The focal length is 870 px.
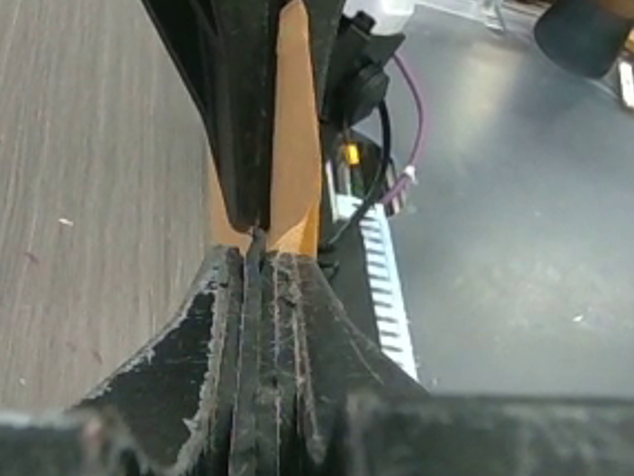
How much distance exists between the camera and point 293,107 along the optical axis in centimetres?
16.9

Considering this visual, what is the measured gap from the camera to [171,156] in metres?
0.597

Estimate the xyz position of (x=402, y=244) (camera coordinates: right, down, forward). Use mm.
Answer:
(61, 4, 632)

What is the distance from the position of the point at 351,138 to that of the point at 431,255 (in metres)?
0.115

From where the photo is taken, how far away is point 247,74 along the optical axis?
0.166m

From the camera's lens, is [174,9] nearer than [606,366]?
Yes

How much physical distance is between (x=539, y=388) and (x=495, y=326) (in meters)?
0.050

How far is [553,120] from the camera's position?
32.05 inches

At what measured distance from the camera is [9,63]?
1.935 ft

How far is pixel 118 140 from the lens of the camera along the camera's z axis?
586 millimetres

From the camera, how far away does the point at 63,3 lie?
649 mm

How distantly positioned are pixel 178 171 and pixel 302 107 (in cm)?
43.2

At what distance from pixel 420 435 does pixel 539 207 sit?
710 millimetres

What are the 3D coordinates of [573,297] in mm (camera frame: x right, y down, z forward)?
(191, 43, 667)

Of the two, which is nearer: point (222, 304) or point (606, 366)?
point (222, 304)

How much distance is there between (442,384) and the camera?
22.33 inches

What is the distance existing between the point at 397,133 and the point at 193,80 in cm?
52.8

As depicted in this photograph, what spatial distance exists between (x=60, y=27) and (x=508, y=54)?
44.3 centimetres

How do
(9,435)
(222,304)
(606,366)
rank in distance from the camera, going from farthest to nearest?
1. (606,366)
2. (222,304)
3. (9,435)

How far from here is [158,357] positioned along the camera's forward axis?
0.310ft

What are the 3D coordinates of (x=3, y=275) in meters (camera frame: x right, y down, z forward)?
(-0.178, 0.021, 0.488)

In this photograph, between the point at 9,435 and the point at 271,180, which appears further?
the point at 271,180

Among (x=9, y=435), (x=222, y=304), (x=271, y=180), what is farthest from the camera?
(x=271, y=180)
